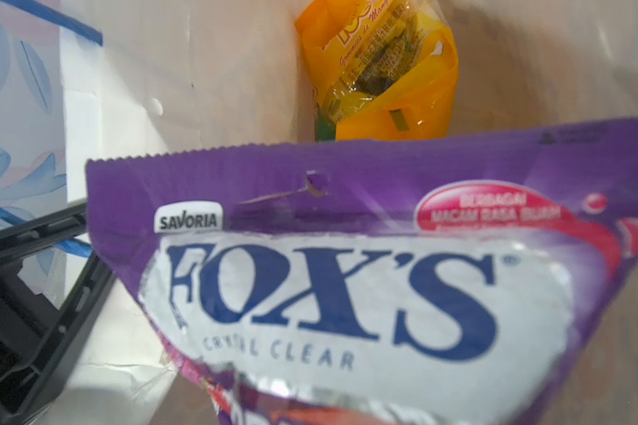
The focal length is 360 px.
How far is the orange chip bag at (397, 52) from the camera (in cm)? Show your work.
Actual span ≈ 10.0 cm
Edge pixels: (307, 69), (454, 42)
Span in the image = √((454 - 307)² + (69 - 42)²) = 149 px
Depth = focal length · actual span / span in the image = 360 · 10.0 / 149 = 24.2 cm
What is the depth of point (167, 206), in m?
0.082
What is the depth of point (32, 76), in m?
0.488
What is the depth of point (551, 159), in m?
0.060
